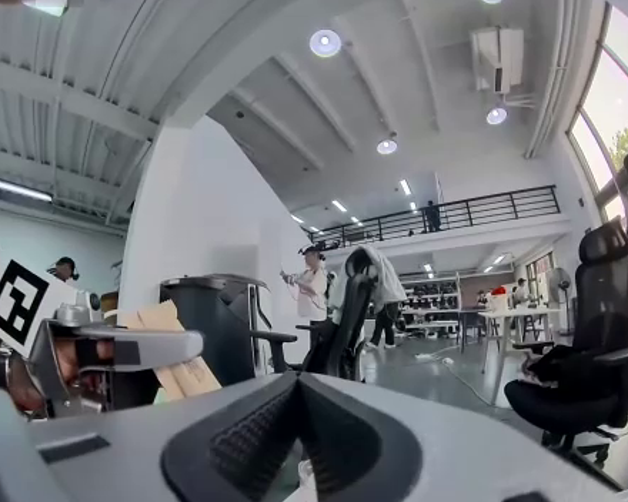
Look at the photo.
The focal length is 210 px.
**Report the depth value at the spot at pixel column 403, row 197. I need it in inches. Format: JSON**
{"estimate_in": 281.7}

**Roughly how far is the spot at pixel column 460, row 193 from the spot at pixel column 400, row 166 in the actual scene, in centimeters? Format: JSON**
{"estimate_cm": 199.7}

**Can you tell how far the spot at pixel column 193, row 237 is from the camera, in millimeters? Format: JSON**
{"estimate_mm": 2270}

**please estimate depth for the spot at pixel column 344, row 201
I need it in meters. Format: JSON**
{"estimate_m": 7.921}

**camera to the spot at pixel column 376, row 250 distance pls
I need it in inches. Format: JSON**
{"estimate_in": 41.9}

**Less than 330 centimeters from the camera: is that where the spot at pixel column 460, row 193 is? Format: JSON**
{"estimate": false}

